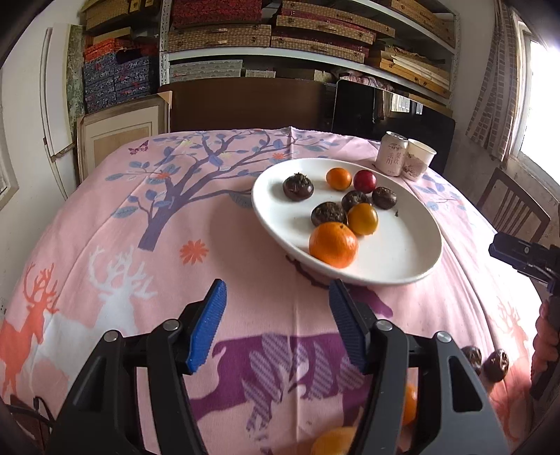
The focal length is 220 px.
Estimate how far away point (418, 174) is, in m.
0.397
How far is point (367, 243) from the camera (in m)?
0.239
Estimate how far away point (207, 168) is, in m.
0.352
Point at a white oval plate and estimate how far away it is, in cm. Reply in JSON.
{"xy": [403, 250], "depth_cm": 23.5}
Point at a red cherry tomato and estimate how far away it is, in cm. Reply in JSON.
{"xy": [364, 179], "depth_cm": 30.7}
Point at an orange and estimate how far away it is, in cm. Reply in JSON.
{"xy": [333, 244], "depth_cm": 17.9}
